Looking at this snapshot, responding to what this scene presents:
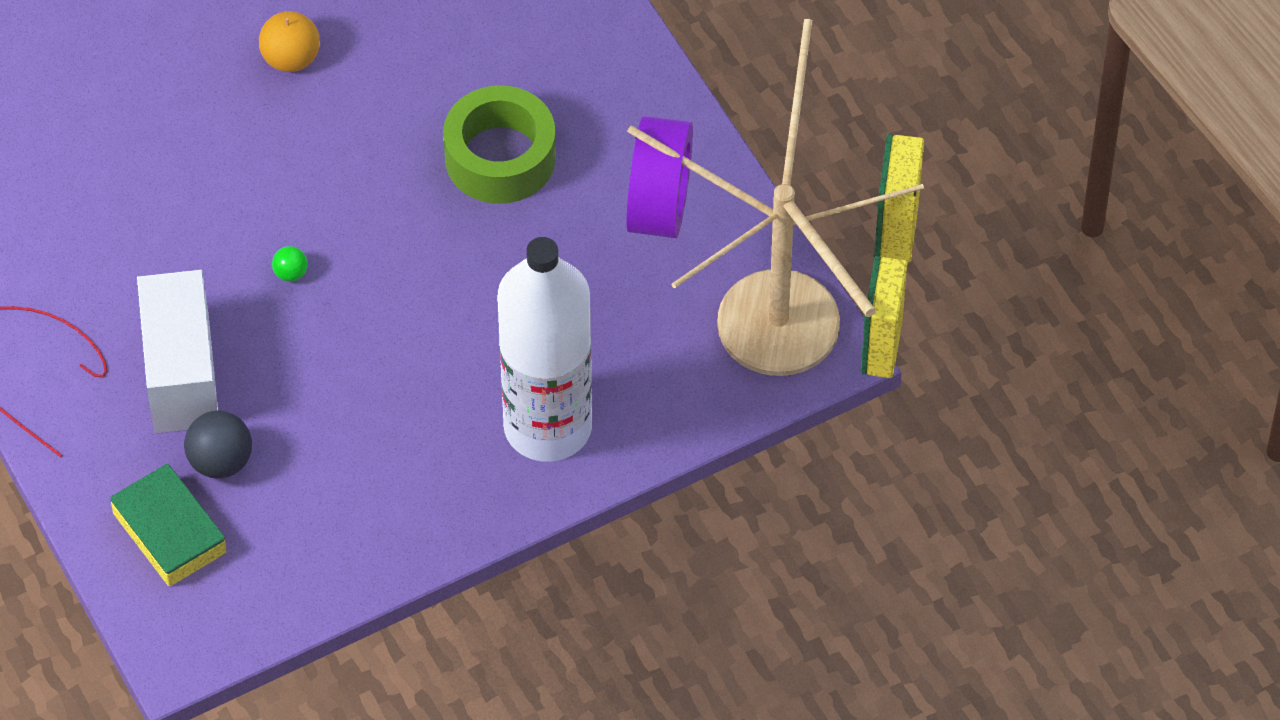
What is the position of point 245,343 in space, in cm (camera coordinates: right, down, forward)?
(-39.6, -1.7, 478.2)

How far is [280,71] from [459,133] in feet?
0.741

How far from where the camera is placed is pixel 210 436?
4647mm

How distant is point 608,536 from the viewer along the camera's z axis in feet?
18.376

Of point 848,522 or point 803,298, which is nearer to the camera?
point 803,298

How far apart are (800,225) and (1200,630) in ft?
3.837

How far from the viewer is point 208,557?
463.5cm

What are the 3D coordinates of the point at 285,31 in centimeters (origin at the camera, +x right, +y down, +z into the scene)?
(-36.6, -33.9, 491.7)

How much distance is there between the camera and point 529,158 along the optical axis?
4844 mm

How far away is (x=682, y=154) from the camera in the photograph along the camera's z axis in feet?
15.184

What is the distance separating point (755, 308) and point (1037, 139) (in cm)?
119.9

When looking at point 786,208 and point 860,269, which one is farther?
point 860,269

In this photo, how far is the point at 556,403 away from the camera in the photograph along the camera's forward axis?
181.79 inches

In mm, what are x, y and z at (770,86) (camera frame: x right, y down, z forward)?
(163, -341, 5947)

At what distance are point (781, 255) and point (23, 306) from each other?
77.4 cm

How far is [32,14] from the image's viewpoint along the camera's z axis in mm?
5000

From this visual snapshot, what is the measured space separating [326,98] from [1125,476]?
47.72 inches

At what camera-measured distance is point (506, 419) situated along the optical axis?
468.9 centimetres

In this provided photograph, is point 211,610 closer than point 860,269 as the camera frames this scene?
Yes

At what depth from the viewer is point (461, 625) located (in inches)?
218.00

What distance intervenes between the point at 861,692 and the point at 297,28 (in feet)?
3.624
